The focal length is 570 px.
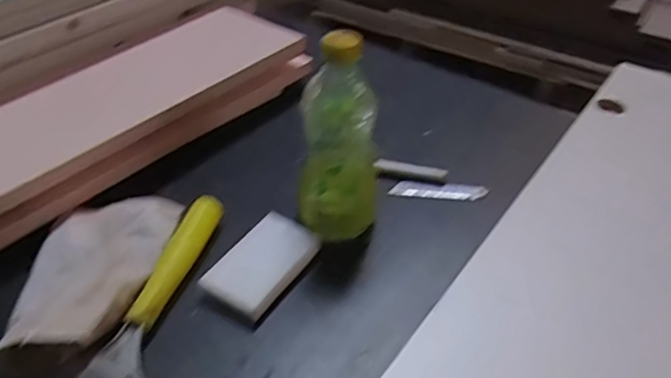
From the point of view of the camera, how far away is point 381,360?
454mm

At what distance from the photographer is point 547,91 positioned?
93.27 inches

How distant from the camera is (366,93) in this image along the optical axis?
47.7cm

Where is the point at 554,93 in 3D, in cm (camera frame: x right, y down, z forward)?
(91.3, -39.6, 235.9)

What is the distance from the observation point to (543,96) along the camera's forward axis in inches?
93.28

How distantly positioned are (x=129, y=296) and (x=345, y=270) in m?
0.192

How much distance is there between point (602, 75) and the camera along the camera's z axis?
225.6 cm

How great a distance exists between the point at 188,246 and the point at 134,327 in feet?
0.291

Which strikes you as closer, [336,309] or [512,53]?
[336,309]

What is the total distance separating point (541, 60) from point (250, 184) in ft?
6.610

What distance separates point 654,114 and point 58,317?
680 millimetres

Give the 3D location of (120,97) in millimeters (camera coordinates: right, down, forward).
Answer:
(-356, -152, 937)

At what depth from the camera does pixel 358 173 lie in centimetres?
48.0

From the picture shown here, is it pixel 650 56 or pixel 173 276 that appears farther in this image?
pixel 650 56

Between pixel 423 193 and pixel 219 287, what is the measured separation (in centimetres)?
24.7

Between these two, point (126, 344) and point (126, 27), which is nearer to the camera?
point (126, 344)

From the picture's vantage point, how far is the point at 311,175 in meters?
0.492

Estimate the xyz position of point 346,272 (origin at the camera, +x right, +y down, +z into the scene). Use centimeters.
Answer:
(1.0, 7.8, 53.1)

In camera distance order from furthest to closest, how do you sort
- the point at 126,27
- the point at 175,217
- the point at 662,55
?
the point at 662,55, the point at 126,27, the point at 175,217

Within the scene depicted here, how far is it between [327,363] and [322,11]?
95.07 inches

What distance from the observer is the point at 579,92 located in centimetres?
229.1

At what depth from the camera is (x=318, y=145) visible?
47.4 cm

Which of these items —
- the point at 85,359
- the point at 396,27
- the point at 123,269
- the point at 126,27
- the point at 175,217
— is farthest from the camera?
the point at 396,27
